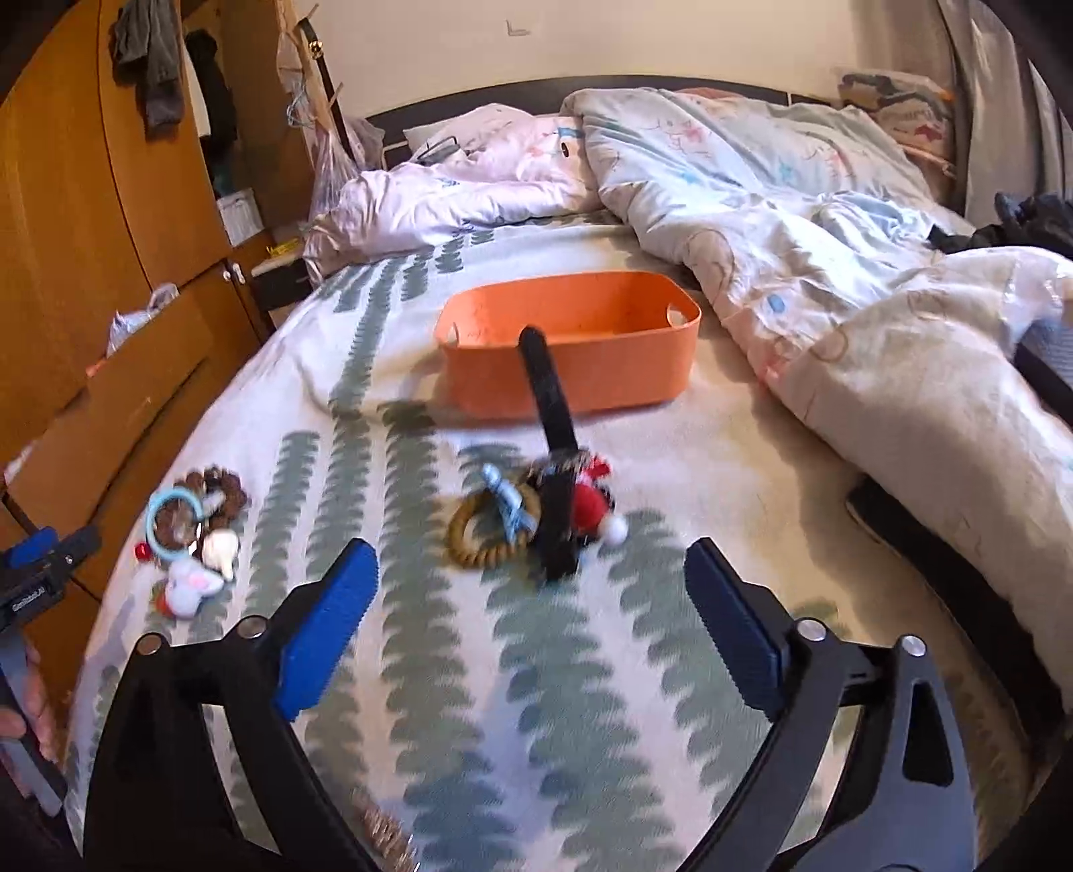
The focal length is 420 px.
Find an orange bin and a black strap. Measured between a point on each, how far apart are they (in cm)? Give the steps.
Orange bin: pixel (587, 313), depth ≈ 39.5 cm
Black strap: pixel (336, 116), depth ≈ 95.6 cm
Difference in the image plane ≈ 114.1 cm
Depth difference = 95.6 - 39.5 = 56.1 cm
Distance = √(difference in the image plane² + depth difference²) = √(114.1² + 56.1²) = 127.1 cm
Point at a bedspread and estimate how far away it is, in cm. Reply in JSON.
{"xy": [884, 383], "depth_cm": 18.7}
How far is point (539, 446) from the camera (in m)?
0.30
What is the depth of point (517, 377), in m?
0.28
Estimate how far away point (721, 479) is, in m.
0.24
